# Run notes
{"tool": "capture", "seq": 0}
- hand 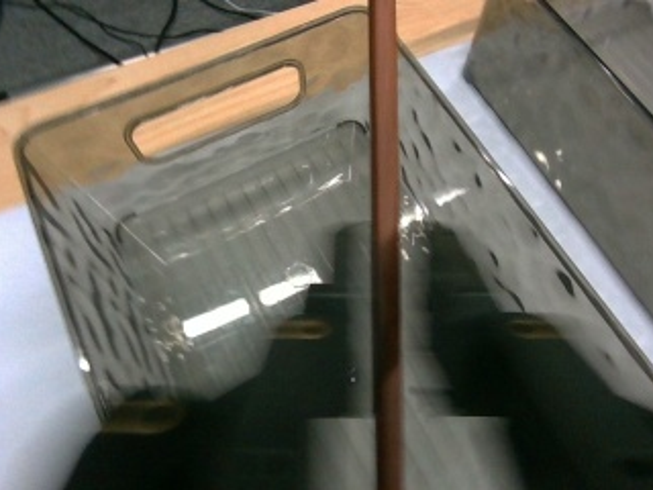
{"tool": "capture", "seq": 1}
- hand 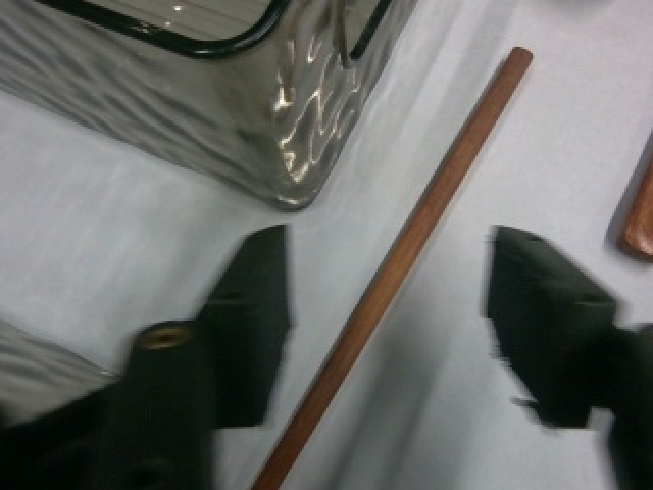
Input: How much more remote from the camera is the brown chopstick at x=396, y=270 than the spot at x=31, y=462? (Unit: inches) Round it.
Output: 3 inches
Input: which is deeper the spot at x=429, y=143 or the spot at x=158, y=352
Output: the spot at x=429, y=143
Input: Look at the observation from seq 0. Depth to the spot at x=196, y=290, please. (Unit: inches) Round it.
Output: 9 inches
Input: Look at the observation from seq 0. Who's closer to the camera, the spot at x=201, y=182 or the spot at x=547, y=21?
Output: the spot at x=547, y=21
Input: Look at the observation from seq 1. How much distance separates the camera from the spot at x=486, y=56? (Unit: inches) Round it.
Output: 6 inches
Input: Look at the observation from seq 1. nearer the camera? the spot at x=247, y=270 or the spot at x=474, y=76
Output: the spot at x=247, y=270
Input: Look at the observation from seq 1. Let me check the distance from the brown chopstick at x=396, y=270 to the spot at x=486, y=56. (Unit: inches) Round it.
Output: 3 inches
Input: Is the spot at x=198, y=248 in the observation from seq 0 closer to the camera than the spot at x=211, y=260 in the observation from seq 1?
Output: no
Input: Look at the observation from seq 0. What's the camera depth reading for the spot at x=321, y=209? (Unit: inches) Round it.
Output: 9 inches
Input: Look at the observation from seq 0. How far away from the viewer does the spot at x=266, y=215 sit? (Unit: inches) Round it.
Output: 9 inches
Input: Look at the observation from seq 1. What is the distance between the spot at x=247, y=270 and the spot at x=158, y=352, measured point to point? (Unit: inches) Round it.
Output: 1 inch
